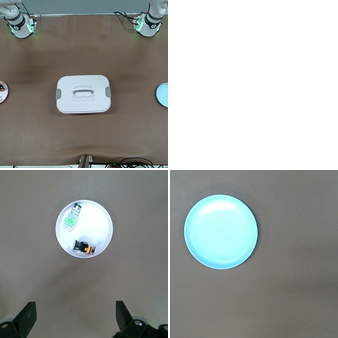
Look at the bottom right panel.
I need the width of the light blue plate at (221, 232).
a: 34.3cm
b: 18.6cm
b
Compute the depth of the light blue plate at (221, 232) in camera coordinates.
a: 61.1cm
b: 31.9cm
a
